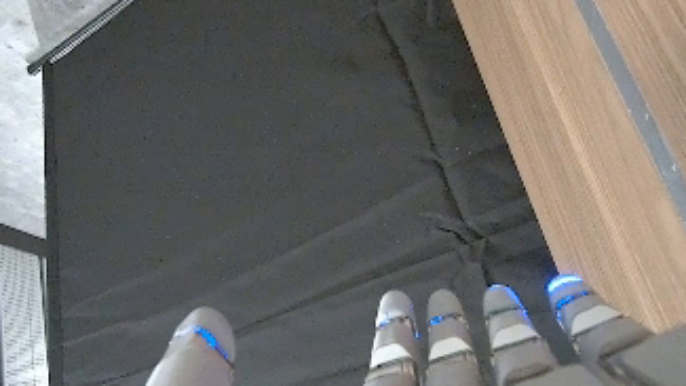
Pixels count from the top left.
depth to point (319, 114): 0.79 m.
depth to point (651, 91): 0.26 m.
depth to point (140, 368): 0.75 m.
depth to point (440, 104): 0.71 m.
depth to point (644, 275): 0.31 m.
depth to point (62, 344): 0.82 m.
